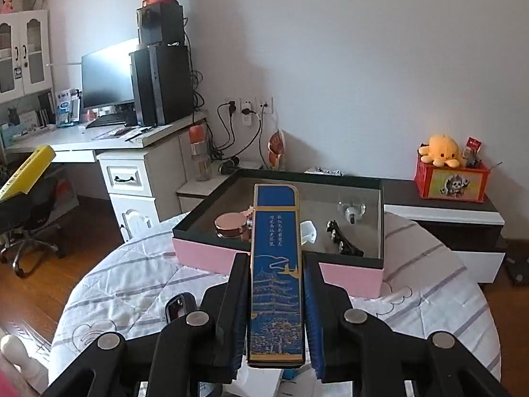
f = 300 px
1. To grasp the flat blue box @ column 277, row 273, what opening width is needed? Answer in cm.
1.8 cm
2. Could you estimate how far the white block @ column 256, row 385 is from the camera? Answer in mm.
213 mm
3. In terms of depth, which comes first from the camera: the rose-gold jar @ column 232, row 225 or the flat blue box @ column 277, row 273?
The flat blue box
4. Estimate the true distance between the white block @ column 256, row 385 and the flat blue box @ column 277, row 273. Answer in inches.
7.0 in
